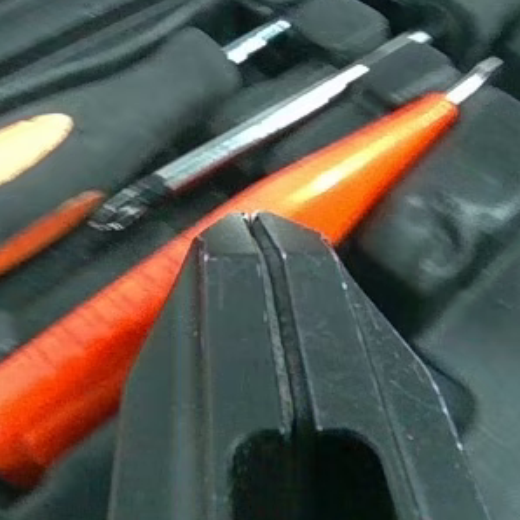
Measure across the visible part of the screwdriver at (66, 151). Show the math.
Real size ≈ 2.2 cm
Endpoints: (36, 102), (99, 203)
Size in the image = √((99 - 36)² + (203 - 102)²) = 119 px
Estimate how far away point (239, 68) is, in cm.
14.3
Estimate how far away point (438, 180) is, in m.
0.12
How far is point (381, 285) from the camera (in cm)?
11.7
